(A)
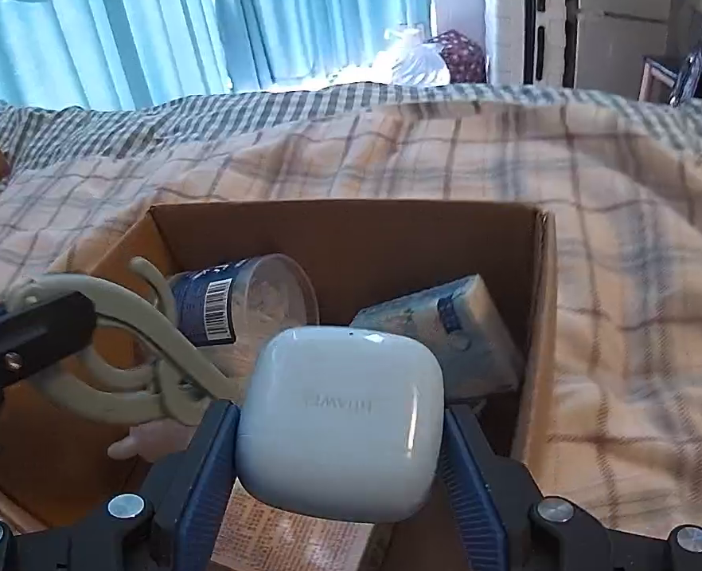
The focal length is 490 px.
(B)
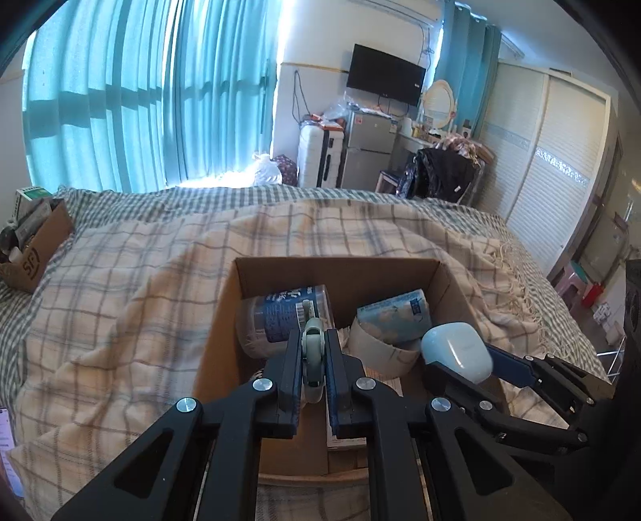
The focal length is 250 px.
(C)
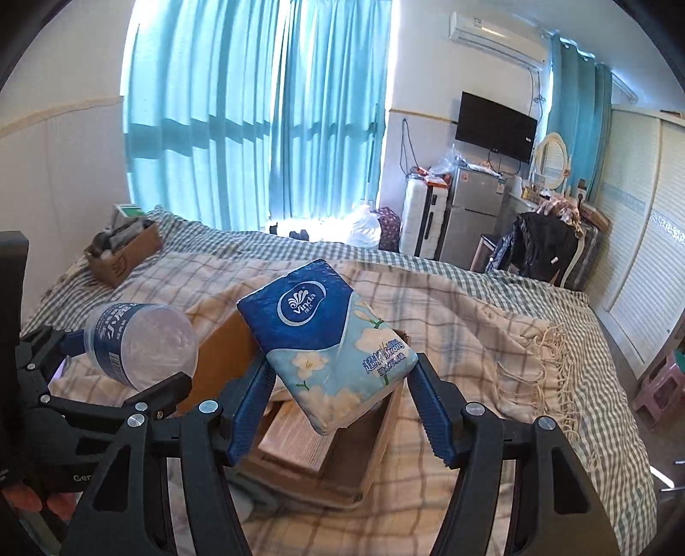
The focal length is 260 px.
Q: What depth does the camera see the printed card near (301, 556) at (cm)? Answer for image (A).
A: 17.6 cm
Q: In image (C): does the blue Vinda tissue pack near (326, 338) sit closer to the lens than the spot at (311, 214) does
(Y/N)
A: Y
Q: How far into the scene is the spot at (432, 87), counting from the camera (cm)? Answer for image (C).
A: 157.4 cm
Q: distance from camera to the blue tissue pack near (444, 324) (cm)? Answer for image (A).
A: 20.2 cm
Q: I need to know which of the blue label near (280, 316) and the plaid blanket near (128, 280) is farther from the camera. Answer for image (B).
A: the plaid blanket
